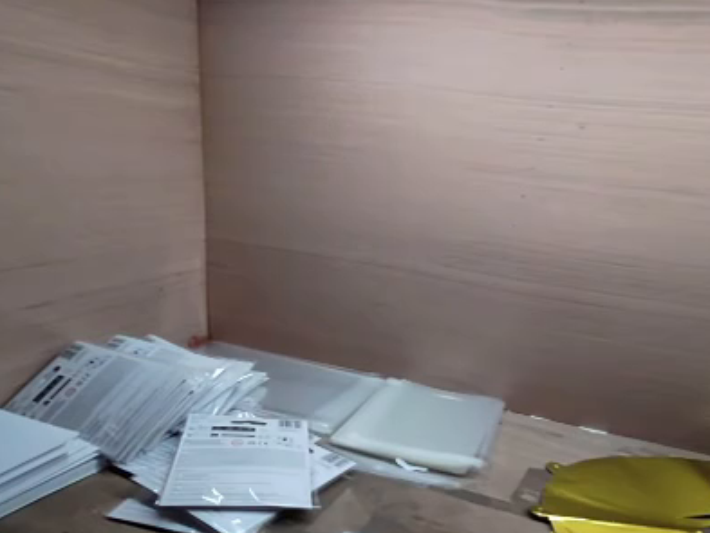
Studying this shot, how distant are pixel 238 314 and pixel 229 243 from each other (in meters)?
0.125

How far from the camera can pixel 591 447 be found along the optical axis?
574mm

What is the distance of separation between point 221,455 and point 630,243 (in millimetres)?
474

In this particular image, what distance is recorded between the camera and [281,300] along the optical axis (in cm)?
76.2

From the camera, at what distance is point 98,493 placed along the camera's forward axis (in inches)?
17.30

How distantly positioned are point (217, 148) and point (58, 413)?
42.8 centimetres

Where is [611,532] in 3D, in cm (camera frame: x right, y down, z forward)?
(21.7, 29.0, 40.8)

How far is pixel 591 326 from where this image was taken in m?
0.601

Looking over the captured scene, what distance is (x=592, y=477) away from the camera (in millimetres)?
506

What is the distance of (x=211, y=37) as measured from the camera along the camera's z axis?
70.3cm

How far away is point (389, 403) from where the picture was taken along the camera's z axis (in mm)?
644

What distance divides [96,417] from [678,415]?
2.001ft

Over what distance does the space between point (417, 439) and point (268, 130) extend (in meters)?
0.473

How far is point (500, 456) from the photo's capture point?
541mm

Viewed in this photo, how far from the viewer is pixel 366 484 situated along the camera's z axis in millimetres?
474

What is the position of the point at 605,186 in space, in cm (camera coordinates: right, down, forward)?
(23.9, -9.8, 57.3)

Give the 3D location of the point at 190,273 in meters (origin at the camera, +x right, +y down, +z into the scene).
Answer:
(-0.212, 0.017, 0.771)

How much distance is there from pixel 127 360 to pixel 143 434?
0.341ft
